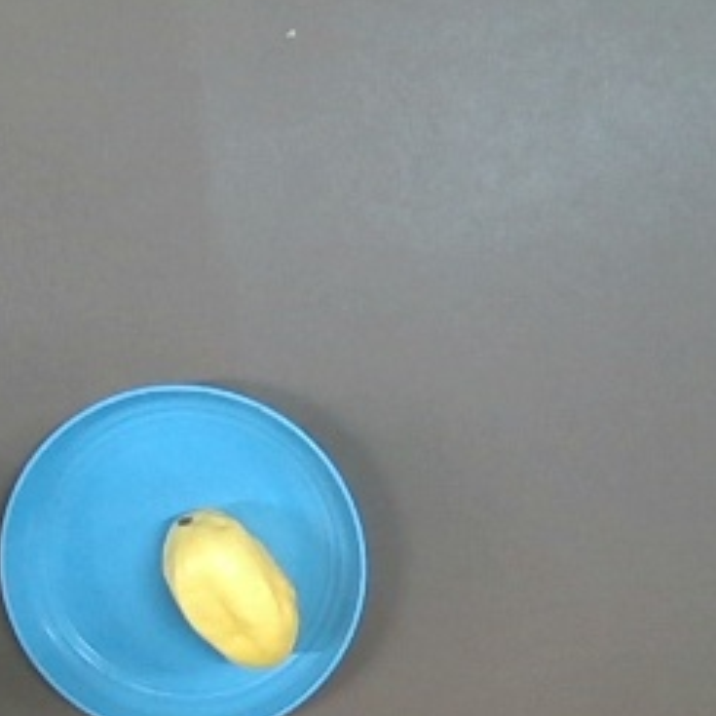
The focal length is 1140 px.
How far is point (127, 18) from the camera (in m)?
0.58
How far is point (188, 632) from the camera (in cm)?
63.4
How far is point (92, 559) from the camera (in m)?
0.63
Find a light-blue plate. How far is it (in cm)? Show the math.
Position in the image: (153, 454)
Endpoints: (1, 564), (366, 564)
Span in the image = 366 - 1 = 365 px
True span: about 19.8 cm
Distance = focal length * true span / span in the image = 1140 * 19.8 / 365 = 61.8 cm
